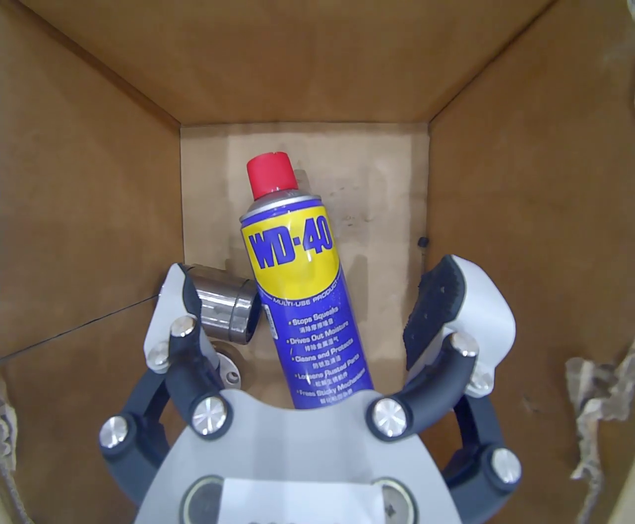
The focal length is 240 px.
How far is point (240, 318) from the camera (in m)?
0.181
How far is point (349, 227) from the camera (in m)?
0.210
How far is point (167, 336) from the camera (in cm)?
8.5
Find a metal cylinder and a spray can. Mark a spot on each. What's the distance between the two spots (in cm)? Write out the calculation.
Metal cylinder: at (230, 299), depth ≈ 18.1 cm
Spray can: at (287, 237), depth ≈ 14.9 cm
Gap across the image ≈ 6.4 cm
Depth gap = 18.1 - 14.9 = 3.2 cm
Total distance = √(gap across the image² + depth gap²) = √(6.4² + 3.2²) = 7.2 cm
